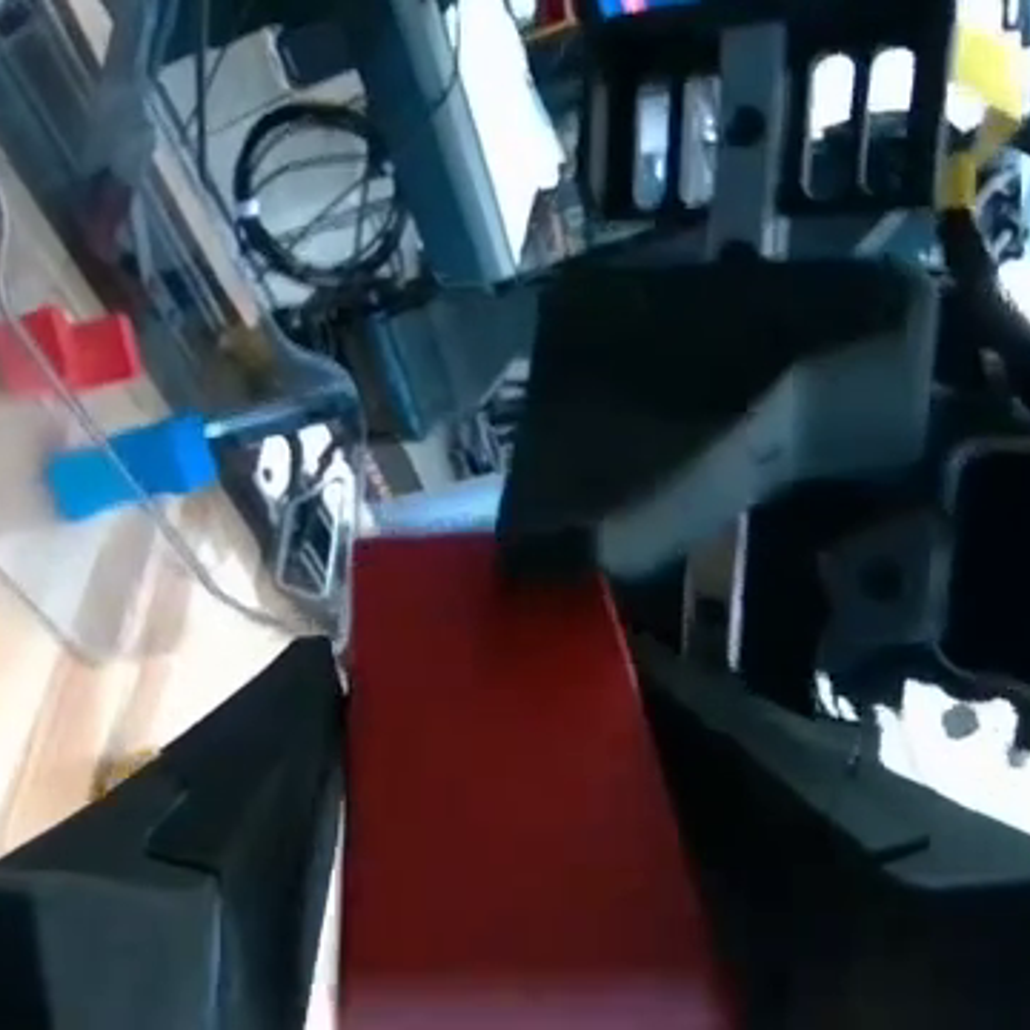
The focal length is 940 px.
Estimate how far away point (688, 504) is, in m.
0.110
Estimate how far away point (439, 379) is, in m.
0.486
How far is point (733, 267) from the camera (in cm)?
14.3
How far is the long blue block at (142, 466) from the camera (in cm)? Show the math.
Real size ~ 7.1 cm
Edges: (49, 494), (209, 447)
Size in the image = sqrt((209 - 49)**2 + (494 - 447)**2) = 167 px
Depth = focal length * real size / size in the image = 940 * 7.1 / 167 = 40.0 cm
